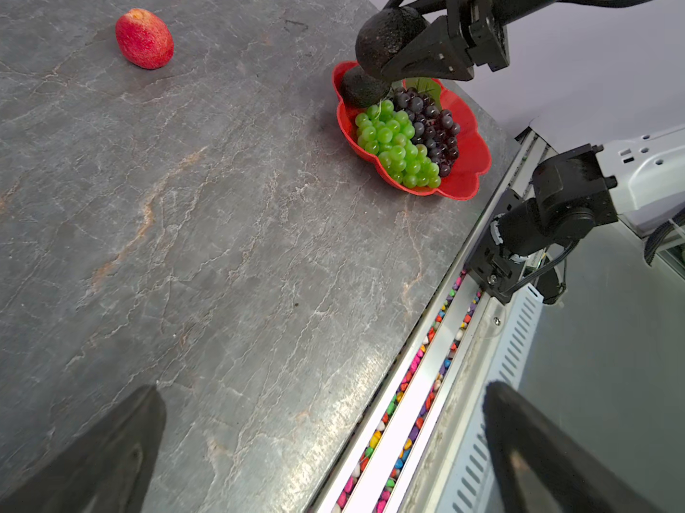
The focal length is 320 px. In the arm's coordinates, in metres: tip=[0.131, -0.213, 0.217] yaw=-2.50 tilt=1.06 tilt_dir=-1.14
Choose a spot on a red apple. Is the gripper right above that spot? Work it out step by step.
Red apple: pixel (142, 33)
Going straight down, the gripper lands at: (221, 428)
Offset right in the picture ≈ -0.138 m
Offset up in the picture ≈ 0.340 m
Picture right, in the arm's axes = (cos(yaw), sin(yaw)) = (cos(-2.50), sin(-2.50)) = (-0.801, -0.598)
Picture up, in the arm's axes = (-sin(yaw), cos(yaw)) = (0.598, -0.801)
Move = offset right * picture right + offset up * picture up = -0.138 * (-0.801, -0.598) + 0.340 * (0.598, -0.801) = (0.314, -0.190) m
New position = tip + move = (0.131, -0.213) + (0.314, -0.190) = (0.445, -0.403) m
Distance to move = sqrt(0.314^2 + (-0.190)^2) = 0.367 m
Lined up (within 0.02 m)? 0.367 >= 0.02, so no
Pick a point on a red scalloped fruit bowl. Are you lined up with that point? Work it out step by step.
Red scalloped fruit bowl: pixel (459, 185)
Going straight down, the gripper lands at: (221, 428)
Offset right in the picture ≈ 0.277 m
Offset up in the picture ≈ 0.265 m
Picture right, in the arm's axes = (cos(yaw), sin(yaw)) = (cos(-2.50), sin(-2.50)) = (-0.801, -0.598)
Picture up, in the arm's axes = (-sin(yaw), cos(yaw)) = (0.598, -0.801)
Move = offset right * picture right + offset up * picture up = 0.277 * (-0.801, -0.598) + 0.265 * (0.598, -0.801) = (-0.063, -0.378) m
New position = tip + move = (0.131, -0.213) + (-0.063, -0.378) = (0.068, -0.591) m
Distance to move = sqrt((-0.063)^2 + (-0.378)^2) = 0.383 m
Lined up (within 0.02 m)? 0.383 >= 0.02, so no
